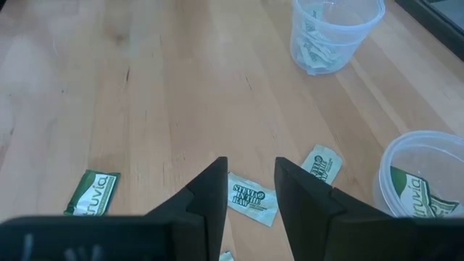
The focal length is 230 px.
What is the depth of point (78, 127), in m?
0.29
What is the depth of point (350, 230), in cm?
5.0
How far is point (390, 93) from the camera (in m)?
0.31
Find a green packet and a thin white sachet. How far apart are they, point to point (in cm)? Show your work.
Green packet: pixel (90, 199), depth ≈ 23.7 cm
Thin white sachet: pixel (251, 199), depth ≈ 23.6 cm
Offset across the image ≈ 16.4 cm
Depth offset = 23.7 - 23.6 = 0.1 cm
Total distance = √(offset across the image² + depth offset²) = √(16.4² + 0.1²) = 16.4 cm
